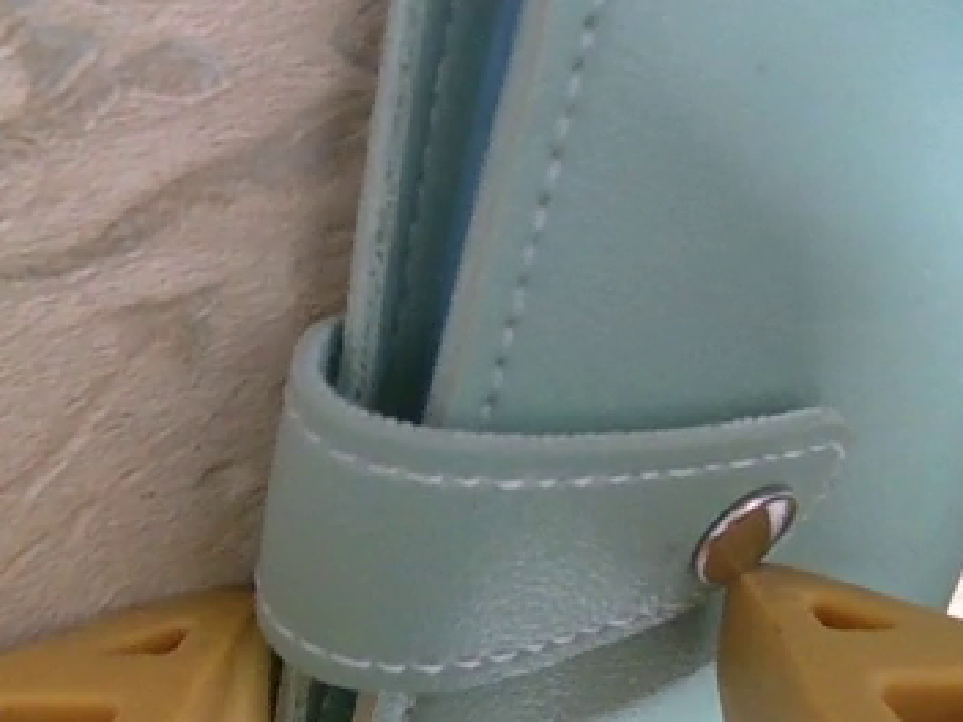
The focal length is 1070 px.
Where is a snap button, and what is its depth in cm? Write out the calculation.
Pixel: (740, 537)
Edges: (698, 580), (785, 493)
Apparent size = sqrt((785 - 698)**2 + (580 - 493)**2) = 123 px
Actual size ~ 1.0 cm
Depth = focal length * actual size / apparent size = 1070 * 1.0 / 123 = 8.7 cm
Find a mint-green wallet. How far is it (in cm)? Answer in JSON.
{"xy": [816, 154], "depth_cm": 7.9}
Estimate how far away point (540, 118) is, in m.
0.07
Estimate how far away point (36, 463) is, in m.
0.08
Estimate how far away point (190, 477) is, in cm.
8.4
